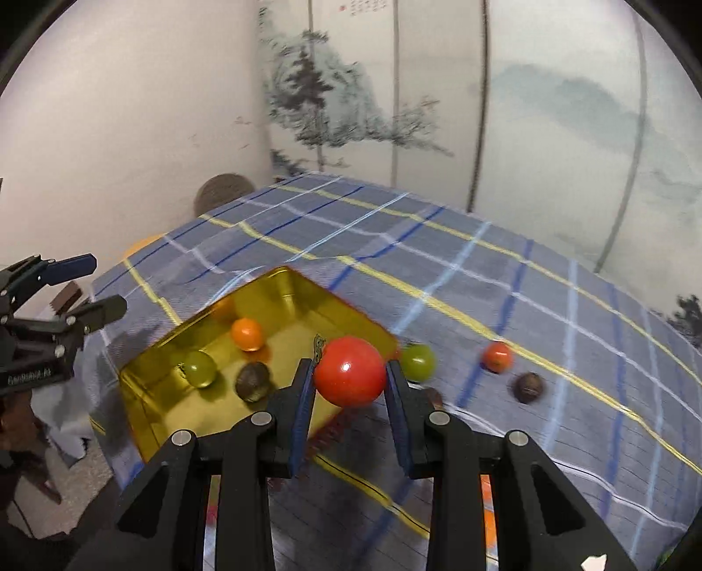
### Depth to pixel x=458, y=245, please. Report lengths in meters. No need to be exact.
0.43 m.

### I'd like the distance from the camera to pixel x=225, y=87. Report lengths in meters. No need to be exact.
1.19 m.

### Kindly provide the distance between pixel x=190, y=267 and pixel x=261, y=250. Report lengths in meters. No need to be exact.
0.13 m.

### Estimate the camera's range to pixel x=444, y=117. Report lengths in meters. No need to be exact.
0.75 m.

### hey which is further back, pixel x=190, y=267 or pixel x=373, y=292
Pixel x=190, y=267.

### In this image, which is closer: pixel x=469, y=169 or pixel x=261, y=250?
Pixel x=261, y=250.

